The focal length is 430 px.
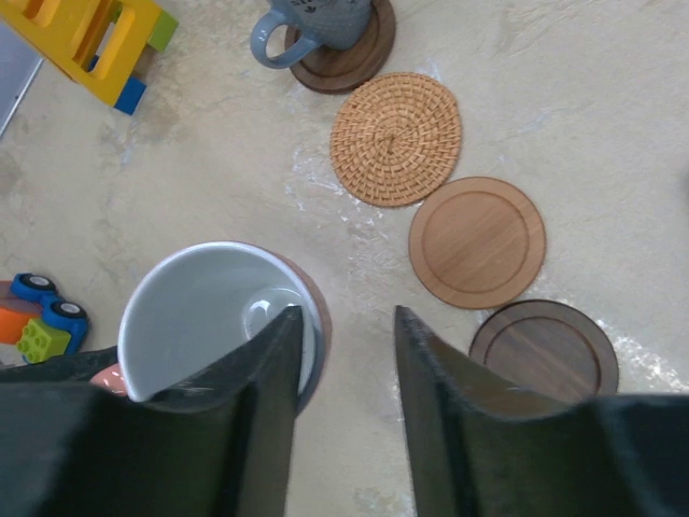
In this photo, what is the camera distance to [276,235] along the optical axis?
0.339 metres

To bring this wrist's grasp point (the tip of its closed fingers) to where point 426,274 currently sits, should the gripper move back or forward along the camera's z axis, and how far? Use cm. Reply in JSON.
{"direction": "forward", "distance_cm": 14.5}

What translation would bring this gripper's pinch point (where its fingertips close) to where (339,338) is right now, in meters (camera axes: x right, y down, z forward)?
(-0.009, 0.037, 0.170)

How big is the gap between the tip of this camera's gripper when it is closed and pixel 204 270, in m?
0.055

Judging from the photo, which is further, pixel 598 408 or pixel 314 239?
pixel 314 239

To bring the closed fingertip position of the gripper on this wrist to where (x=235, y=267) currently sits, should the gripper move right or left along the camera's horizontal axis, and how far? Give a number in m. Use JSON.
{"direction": "left", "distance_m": 0.043}

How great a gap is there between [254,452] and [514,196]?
0.252 m

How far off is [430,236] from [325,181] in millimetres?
93

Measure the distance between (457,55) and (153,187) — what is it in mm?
277

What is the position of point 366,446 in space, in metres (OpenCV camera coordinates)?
(0.010, 0.133, 0.310)

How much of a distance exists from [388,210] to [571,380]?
16.5 cm

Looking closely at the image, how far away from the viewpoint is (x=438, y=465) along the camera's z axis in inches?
2.90

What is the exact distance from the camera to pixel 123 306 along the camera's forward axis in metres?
0.383

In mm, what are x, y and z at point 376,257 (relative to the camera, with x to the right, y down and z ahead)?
(17, -5, 313)

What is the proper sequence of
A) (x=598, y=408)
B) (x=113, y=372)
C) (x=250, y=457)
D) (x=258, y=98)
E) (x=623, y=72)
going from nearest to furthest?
(x=598, y=408) → (x=250, y=457) → (x=113, y=372) → (x=623, y=72) → (x=258, y=98)

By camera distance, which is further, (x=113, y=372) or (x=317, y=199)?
(x=317, y=199)

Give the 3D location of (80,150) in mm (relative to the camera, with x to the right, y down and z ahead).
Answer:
(-266, -112, 408)

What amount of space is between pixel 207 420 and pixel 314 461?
30.0 cm

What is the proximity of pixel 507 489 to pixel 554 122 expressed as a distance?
28.3cm

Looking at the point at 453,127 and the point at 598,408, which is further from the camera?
the point at 453,127

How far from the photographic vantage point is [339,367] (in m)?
0.318

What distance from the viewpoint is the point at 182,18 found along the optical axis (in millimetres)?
376

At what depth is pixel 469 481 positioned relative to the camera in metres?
0.061

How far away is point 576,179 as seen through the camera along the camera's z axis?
0.897 feet

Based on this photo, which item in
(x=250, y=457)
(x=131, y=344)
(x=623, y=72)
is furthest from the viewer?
(x=623, y=72)

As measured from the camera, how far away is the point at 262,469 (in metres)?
0.079

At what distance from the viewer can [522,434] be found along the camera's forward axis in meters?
0.045
